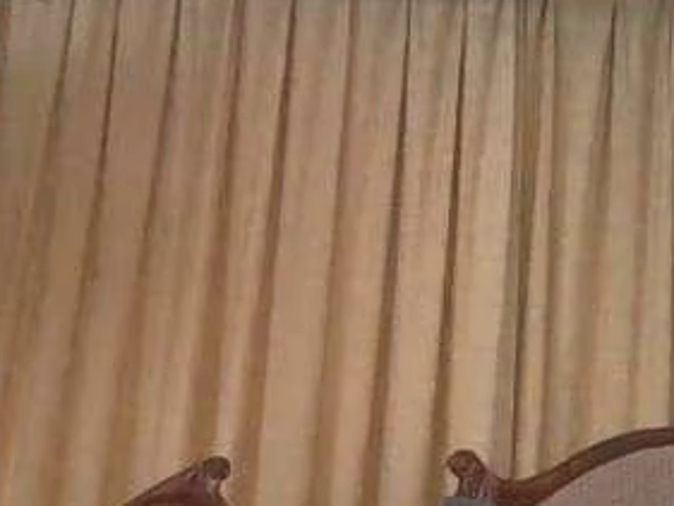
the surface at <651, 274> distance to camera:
2855 mm.
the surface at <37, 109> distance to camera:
2758 mm.
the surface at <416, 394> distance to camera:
2689 mm.
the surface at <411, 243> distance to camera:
2773 mm.
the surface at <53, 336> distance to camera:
2655 mm.
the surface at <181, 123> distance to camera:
2799 mm.
